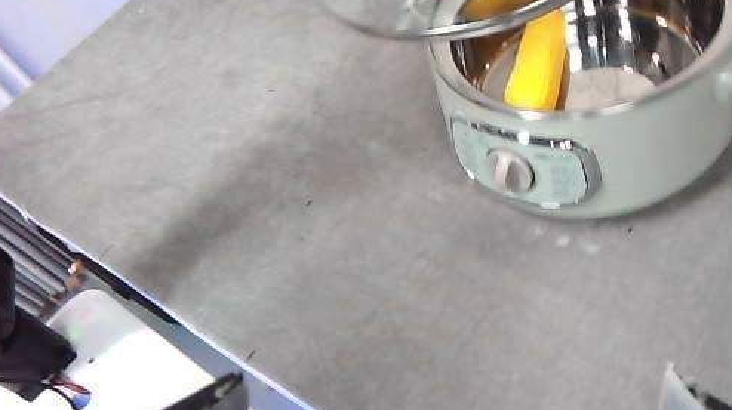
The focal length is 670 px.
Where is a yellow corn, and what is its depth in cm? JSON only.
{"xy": [535, 79], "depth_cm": 52.1}
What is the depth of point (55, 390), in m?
0.568
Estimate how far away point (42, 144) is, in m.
0.768
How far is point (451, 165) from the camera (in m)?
0.617
